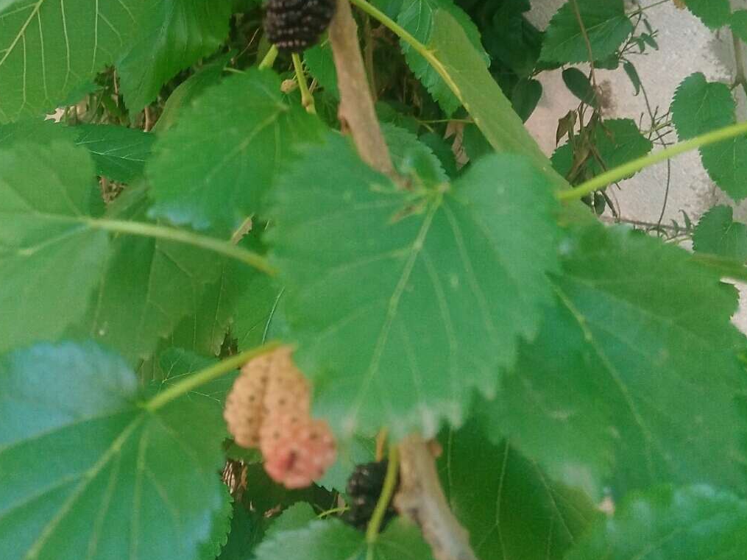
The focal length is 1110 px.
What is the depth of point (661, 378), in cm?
16.9
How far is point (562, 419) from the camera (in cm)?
15.8
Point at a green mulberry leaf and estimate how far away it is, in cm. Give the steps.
Position in the image: (409, 284)
Endpoints: (298, 347), (554, 203)
Apparent span = √((554 − 298)² + (347 − 203)²) = 294 px
Physical span ≈ 3.9 cm
Distance = focal length × physical span / apparent span = 1110 × 3.9 / 294 = 14.7 cm
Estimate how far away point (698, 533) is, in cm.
15.5
